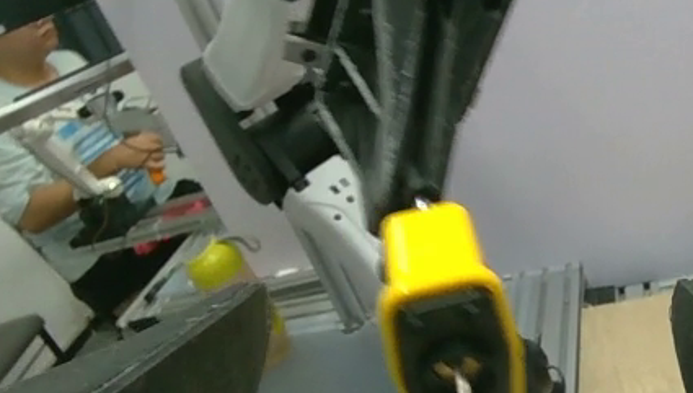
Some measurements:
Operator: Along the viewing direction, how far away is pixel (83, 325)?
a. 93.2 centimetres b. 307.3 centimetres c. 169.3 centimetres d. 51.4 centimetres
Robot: b
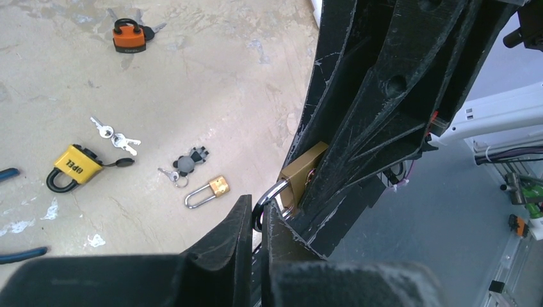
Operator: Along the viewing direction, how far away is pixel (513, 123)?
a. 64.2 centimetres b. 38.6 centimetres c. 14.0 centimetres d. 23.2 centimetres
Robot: b
